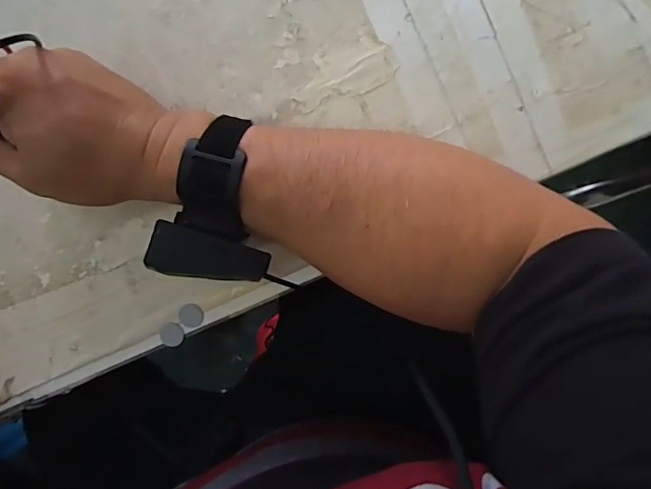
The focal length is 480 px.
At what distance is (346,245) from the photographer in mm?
262

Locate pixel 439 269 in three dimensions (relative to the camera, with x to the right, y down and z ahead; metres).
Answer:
(0.060, 0.013, 0.250)

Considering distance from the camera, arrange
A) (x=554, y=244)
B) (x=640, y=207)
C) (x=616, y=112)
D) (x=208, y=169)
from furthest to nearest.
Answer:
(x=640, y=207), (x=616, y=112), (x=208, y=169), (x=554, y=244)

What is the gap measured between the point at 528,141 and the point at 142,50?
0.267 metres

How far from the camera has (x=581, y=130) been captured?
0.308 m

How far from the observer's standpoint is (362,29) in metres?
0.316

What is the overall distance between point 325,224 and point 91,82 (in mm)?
151

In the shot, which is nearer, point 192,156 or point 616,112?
point 192,156

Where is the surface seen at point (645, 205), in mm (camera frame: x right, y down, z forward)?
(693, -84, 1017)

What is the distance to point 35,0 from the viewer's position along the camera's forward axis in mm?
346

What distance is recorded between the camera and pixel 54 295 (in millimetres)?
363

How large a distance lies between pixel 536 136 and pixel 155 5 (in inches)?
10.62

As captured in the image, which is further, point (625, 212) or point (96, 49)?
point (625, 212)

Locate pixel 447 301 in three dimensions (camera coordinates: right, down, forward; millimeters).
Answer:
(66, 31, 256)

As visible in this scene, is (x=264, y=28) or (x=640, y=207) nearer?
(x=264, y=28)

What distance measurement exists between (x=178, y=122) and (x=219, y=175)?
4.2 centimetres

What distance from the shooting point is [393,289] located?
0.265 meters

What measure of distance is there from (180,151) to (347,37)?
0.444ft

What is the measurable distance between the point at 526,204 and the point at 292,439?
239 mm

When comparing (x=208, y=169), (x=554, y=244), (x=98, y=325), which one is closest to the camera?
(x=554, y=244)

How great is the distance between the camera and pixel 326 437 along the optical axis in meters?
0.352

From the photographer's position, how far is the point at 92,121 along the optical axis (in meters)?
0.262

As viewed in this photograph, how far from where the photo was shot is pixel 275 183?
26.5 cm
